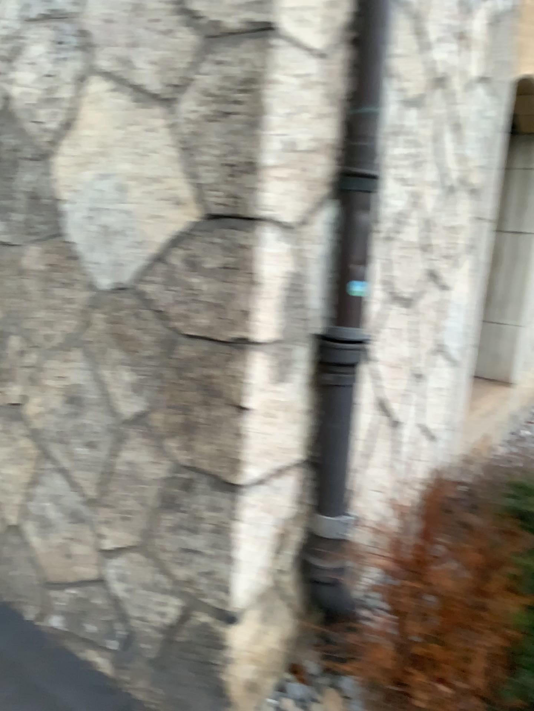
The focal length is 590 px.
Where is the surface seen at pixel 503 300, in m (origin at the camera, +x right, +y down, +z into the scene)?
(1.78, -0.36, 4.39)

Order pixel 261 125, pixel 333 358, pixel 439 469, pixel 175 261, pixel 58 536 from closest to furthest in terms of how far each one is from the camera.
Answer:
pixel 261 125 → pixel 175 261 → pixel 333 358 → pixel 58 536 → pixel 439 469

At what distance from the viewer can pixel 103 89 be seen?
172cm

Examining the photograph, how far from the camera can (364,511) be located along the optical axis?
1839 millimetres

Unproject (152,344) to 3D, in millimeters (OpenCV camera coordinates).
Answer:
(-329, -10, 1712)

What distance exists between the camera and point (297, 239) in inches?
58.2

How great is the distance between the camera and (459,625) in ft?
5.73

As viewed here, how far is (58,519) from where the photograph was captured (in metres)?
2.10

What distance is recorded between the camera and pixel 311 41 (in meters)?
1.38

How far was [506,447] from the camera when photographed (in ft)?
10.1

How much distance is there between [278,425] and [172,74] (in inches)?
38.3

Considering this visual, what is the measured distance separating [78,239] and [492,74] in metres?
1.88

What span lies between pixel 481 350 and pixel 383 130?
327 centimetres

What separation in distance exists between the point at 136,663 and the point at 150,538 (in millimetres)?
462

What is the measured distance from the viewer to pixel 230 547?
1.62m

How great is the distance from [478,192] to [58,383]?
6.42ft

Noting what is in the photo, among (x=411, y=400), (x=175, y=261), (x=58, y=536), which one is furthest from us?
(x=411, y=400)

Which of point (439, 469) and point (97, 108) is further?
point (439, 469)

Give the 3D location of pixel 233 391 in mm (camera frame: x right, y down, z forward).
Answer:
(-86, 117, 1557)

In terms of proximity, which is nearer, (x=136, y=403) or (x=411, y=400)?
(x=136, y=403)

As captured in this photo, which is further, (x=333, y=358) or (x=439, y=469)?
(x=439, y=469)

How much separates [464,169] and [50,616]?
240 cm

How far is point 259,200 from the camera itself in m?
1.44
